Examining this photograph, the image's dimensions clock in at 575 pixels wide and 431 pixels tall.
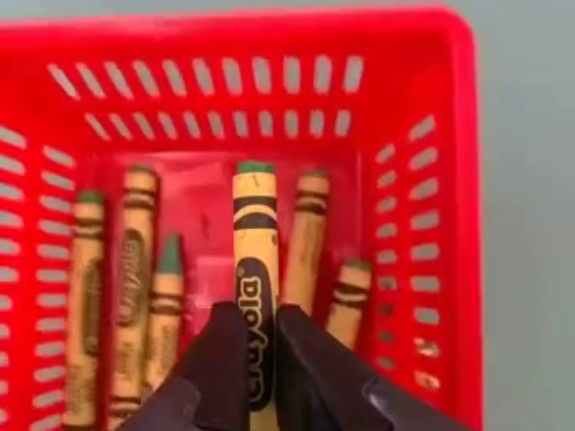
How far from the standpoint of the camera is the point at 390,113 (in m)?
0.154

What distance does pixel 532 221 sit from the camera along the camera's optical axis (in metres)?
0.181

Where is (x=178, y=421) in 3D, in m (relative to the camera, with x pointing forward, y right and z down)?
(0.060, -0.013, 0.024)

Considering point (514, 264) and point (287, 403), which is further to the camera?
point (514, 264)

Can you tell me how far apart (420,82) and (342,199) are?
0.170 feet

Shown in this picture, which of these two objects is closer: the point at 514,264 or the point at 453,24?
the point at 453,24

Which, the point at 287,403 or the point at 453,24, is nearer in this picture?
the point at 287,403

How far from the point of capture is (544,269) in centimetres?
17.8

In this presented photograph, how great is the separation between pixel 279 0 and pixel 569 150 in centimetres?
10.9

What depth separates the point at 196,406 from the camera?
2.51 inches

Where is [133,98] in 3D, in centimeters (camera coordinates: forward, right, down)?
(14.8, -4.4, -3.3)

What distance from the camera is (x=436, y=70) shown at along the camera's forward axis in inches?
5.15

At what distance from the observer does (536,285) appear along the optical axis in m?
0.177

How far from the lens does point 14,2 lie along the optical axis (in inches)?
7.87

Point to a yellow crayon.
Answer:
[254,252]

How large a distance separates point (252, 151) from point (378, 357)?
2.99 inches

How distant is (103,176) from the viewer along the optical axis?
17.7 cm

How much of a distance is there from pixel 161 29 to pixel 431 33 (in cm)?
6.0

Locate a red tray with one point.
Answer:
(207, 72)
